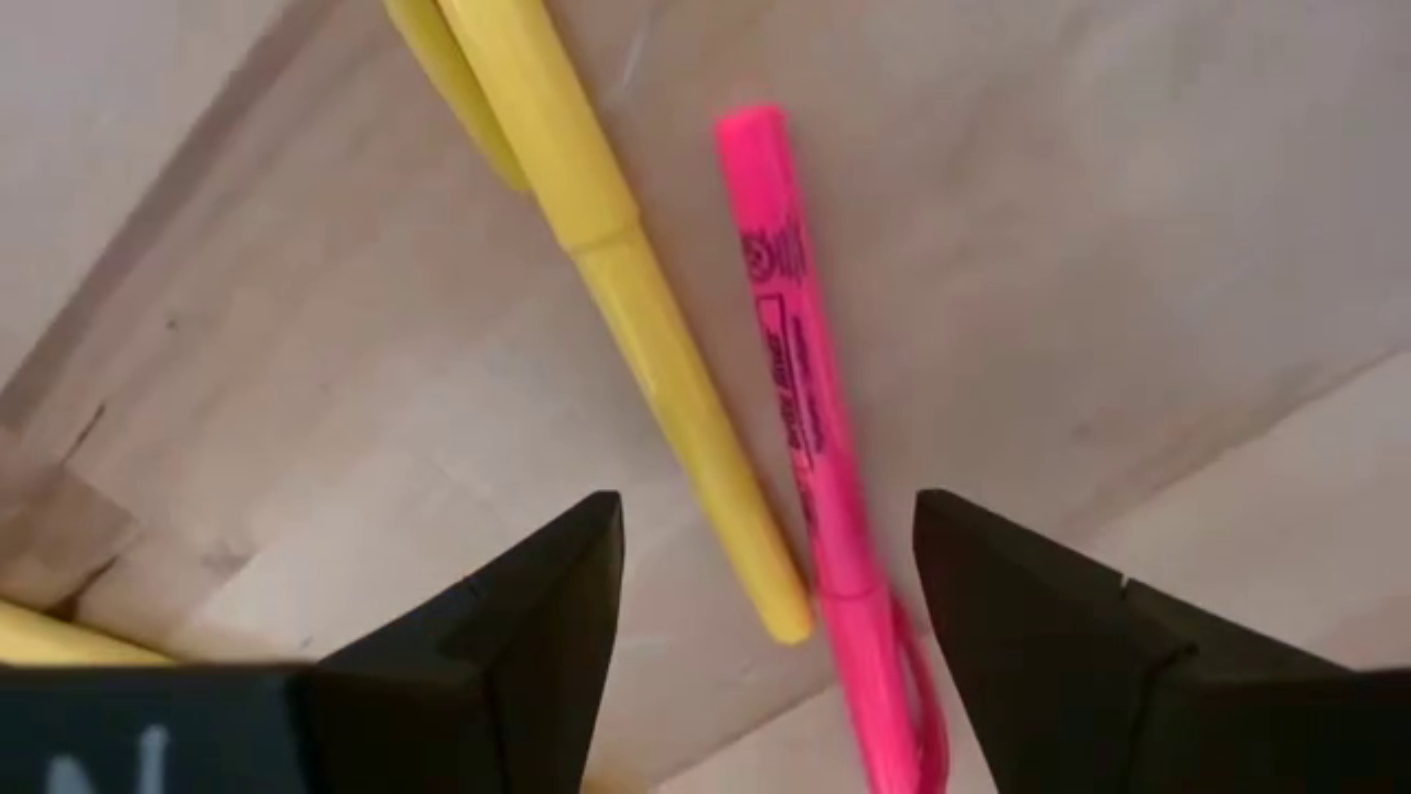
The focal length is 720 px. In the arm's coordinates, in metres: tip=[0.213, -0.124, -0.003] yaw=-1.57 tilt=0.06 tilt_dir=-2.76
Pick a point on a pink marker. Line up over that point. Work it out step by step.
Pink marker: at (865, 618)
Going straight down, the gripper lands at: (774, 509)
Offset right in the image ≈ 0.016 m
Offset up in the image ≈ -0.019 m
Image right, in the arm's axes = (cos(yaw), sin(yaw)) = (cos(-1.57), sin(-1.57)) = (0.001, -1.000)
Image up, in the arm's axes = (-sin(yaw), cos(yaw)) = (1.000, 0.001)
Move = offset right · image right + offset up · image up = 0.016 · (0.001, -1.000) + (-0.019) · (1.000, 0.001) = (-0.019, -0.016) m
New position = tip + move = (0.213, -0.124) + (-0.019, -0.016) = (0.194, -0.140) m
Distance to move = √((-0.019)² + (-0.016)²) = 0.025 m
Lined up to begin with (within 0.02 m)? 0.025 ≥ 0.02, so no
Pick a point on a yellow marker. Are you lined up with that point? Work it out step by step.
Yellow marker: at (512, 89)
Going straight down, the gripper lands at: (774, 509)
Offset right in the image ≈ -0.034 m
Offset up in the image ≈ 0.062 m
Image right, in the arm's axes = (cos(yaw), sin(yaw)) = (cos(-1.57), sin(-1.57)) = (0.001, -1.000)
Image up, in the arm's axes = (-sin(yaw), cos(yaw)) = (1.000, 0.001)
Move = offset right · image right + offset up · image up = -0.034 · (0.001, -1.000) + 0.062 · (1.000, 0.001) = (0.062, 0.034) m
New position = tip + move = (0.213, -0.124) + (0.062, 0.034) = (0.275, -0.090) m
Distance to move = √(0.062² + 0.034²) = 0.071 m
Lined up (within 0.02 m)? 0.071 ≥ 0.02, so no
